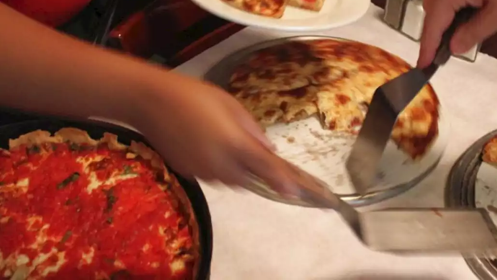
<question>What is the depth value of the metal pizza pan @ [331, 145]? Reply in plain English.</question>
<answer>In this image, the depth of the metal pizza pan @ [331, 145] is roughly 1.056 m.</answer>
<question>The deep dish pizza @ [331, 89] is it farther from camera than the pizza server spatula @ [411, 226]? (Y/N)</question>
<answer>Y</answer>
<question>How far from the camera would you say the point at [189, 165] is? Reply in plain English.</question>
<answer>The point at [189, 165] sits 0.711 m from the camera.</answer>
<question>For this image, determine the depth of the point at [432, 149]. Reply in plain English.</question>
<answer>From the lens, the point at [432, 149] is about 1.046 m away.</answer>
